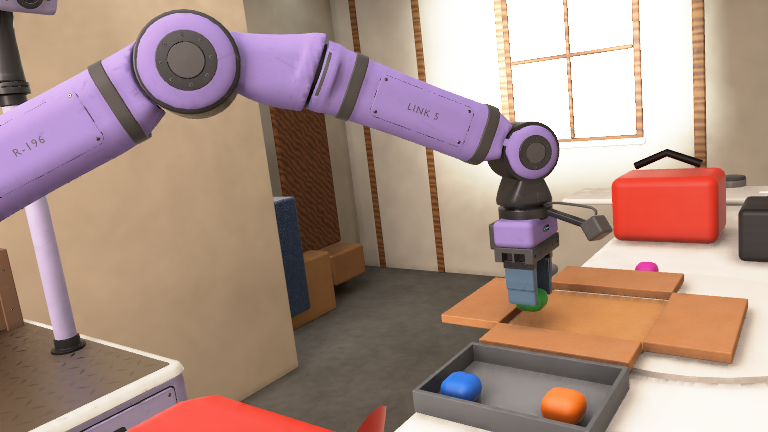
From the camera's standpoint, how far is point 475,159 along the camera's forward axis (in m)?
0.721

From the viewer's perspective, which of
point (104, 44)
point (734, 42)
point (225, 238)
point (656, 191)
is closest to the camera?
point (656, 191)

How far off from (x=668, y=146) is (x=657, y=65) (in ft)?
1.503

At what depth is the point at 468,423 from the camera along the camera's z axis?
0.586m

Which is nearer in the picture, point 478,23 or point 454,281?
point 478,23

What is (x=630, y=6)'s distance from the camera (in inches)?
129.28

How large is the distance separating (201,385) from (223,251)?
0.591 meters

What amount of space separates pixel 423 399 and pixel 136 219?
197.6 cm

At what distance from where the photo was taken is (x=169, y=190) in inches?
95.11

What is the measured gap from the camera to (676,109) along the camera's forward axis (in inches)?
128.34

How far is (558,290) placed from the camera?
95.7 cm

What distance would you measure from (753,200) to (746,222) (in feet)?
0.272

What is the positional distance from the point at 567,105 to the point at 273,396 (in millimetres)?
2408

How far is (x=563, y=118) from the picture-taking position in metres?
3.638

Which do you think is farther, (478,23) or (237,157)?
(478,23)

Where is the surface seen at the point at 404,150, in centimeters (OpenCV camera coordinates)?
(15.4, -49.1, 438.6)

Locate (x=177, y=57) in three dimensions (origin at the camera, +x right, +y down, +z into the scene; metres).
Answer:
(-0.213, -0.163, 0.603)

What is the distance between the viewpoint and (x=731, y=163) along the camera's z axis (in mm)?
3161

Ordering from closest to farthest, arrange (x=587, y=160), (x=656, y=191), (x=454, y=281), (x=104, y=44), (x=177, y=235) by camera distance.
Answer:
(x=656, y=191), (x=104, y=44), (x=177, y=235), (x=587, y=160), (x=454, y=281)

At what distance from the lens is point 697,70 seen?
3.151 m

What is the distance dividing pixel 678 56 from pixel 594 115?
543 mm

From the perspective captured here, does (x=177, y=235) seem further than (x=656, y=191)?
Yes

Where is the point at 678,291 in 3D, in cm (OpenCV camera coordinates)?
(43.3, 11.1, 86.0)
